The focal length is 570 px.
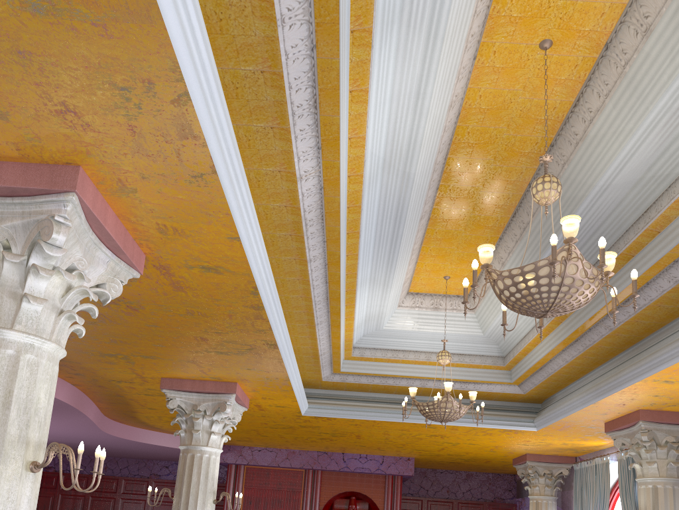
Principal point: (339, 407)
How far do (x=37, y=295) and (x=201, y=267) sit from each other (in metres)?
1.26

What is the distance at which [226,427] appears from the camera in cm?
809

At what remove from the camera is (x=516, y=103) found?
470 cm

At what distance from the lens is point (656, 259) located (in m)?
4.99

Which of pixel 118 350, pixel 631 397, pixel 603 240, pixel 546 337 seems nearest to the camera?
pixel 603 240

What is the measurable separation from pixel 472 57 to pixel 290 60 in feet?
6.20

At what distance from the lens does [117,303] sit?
5102mm

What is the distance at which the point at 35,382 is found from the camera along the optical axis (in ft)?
10.7

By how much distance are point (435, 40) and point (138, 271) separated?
2.47 meters

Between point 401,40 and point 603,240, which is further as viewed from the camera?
point 401,40

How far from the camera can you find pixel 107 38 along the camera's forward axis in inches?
88.2

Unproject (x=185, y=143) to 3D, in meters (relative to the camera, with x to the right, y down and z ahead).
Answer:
(-0.77, -1.32, 2.84)

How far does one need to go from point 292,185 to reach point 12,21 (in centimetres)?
211

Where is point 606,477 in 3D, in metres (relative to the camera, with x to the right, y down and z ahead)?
(4.99, 1.31, 10.62)

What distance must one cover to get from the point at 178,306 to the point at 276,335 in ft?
3.41

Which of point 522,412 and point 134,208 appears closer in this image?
point 134,208

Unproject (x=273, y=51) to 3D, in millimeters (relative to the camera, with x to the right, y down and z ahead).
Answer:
(-341, -1838, 2932)

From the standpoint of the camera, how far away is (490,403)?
10.1 meters

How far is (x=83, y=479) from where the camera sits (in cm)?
1649

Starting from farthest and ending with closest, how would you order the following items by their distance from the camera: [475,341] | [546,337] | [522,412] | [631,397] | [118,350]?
[522,412], [475,341], [546,337], [631,397], [118,350]

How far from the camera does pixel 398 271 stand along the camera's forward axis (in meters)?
6.98

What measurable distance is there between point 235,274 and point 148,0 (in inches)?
91.0
